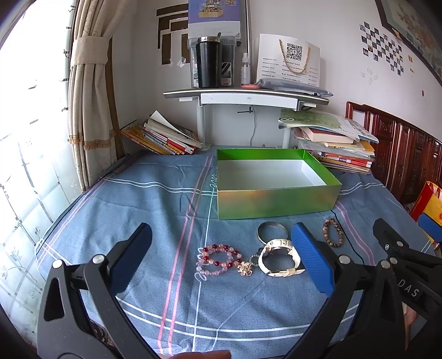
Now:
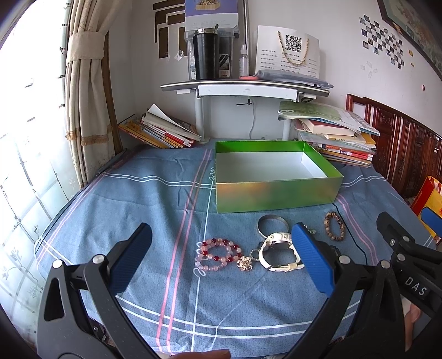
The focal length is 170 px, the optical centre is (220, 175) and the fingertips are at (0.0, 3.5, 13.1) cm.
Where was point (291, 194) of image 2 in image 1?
[291, 201]
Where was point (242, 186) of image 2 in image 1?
[243, 193]
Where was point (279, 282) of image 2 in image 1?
[278, 286]
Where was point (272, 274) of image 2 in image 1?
[272, 279]
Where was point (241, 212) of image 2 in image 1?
[242, 219]
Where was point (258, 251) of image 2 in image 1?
[257, 256]
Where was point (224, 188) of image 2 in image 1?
[225, 195]
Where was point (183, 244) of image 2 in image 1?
[185, 249]
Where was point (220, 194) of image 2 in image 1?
[221, 201]
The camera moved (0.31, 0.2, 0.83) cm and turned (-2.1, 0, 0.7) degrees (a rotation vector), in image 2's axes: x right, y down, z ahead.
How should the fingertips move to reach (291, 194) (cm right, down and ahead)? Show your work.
Match in image 1: (291, 201)
Lens distortion: small
Without the rotation = (291, 201) rotated by (2.1, 0, -0.7) degrees = (291, 194)
Disparity in x = 291 − 291 = 0 px, too small to triangulate
Depth ≈ 31.0 cm
Right of the camera ≈ 13.8 cm
Down from the camera ≈ 3.7 cm
From the fingertips = (right, down, depth) − fingertips = (13.8, 3.7, 31.0) − (0.0, 3.5, 13.1) = (13.8, 0.2, 17.9) cm
Would the fingertips close on that exact spot? no
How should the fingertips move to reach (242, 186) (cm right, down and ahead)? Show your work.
Match in image 1: (243, 193)
Lens distortion: small
Without the rotation = (243, 193) rotated by (2.1, 0, -0.7) degrees = (243, 186)
Disparity in x = 243 − 242 = 1 px, too small to triangulate
Depth ≈ 29.5 cm
Right of the camera = (x − centre x) × depth ÷ focal length = (242 − 220) × 29.5 ÷ 170 = 3.8 cm
Down from the camera = (y − centre y) × depth ÷ focal length = (186 − 175) × 29.5 ÷ 170 = 1.9 cm
From the fingertips = (right, down, depth) − fingertips = (3.8, 1.9, 29.5) − (0.0, 3.5, 13.1) = (3.8, -1.6, 16.4) cm
Would the fingertips close on that exact spot? no
